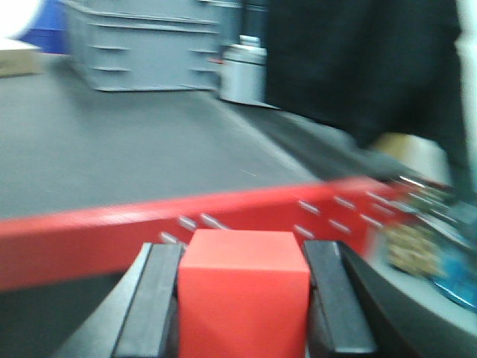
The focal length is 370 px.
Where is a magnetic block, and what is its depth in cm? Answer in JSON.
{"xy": [244, 283], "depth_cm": 9.1}
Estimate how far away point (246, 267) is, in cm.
9.1
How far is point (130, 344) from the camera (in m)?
0.070
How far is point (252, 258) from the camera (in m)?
0.095
